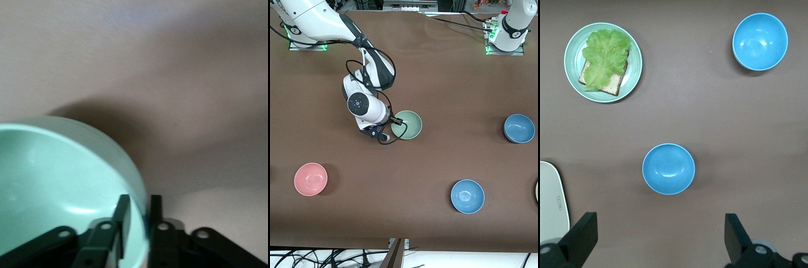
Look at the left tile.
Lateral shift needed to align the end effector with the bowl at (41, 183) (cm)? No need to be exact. 9 left
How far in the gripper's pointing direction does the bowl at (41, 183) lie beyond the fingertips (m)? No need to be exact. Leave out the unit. 0.03
